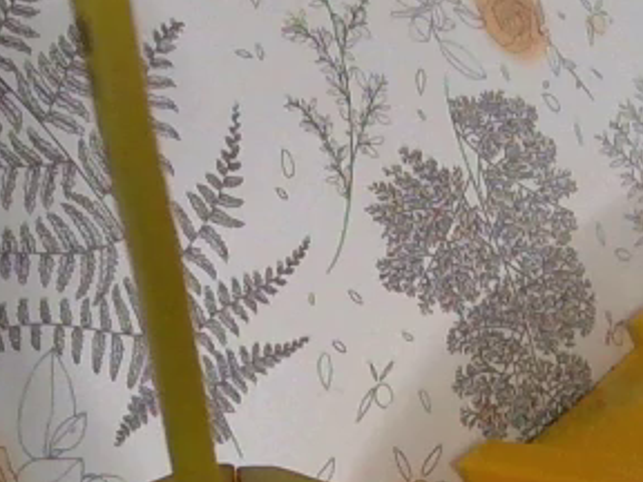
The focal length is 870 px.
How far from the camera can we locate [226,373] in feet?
0.774

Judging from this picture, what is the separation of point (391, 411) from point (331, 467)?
26 mm

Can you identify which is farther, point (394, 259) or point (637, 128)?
point (637, 128)

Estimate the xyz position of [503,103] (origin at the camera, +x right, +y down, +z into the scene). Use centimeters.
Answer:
(6.1, -4.7, 30.3)

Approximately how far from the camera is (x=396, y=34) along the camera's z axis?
28.2cm

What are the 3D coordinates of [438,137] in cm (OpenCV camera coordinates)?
(3.7, -3.4, 28.6)

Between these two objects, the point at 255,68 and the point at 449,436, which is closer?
the point at 255,68

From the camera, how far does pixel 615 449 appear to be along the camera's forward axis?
253mm

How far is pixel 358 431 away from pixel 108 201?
97 mm

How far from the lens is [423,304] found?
0.898 ft

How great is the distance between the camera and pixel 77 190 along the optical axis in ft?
0.720

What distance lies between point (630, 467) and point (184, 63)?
0.155m

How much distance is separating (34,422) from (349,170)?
0.382 feet

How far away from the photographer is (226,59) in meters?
0.248

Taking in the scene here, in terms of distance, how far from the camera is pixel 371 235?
26.7 cm

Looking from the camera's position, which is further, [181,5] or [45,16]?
[181,5]

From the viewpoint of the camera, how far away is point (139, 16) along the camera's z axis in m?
0.234

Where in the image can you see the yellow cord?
[114,139]
